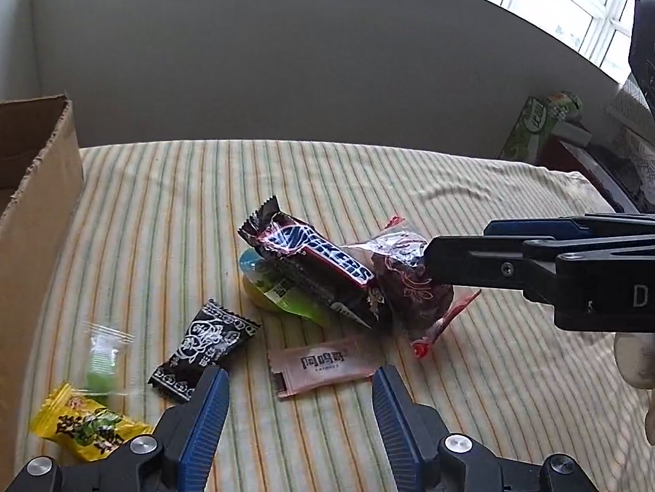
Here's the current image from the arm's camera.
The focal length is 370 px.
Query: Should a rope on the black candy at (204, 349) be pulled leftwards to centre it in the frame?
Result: no
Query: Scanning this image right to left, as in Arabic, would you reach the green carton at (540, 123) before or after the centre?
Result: before
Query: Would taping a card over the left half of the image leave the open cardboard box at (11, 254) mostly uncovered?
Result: no
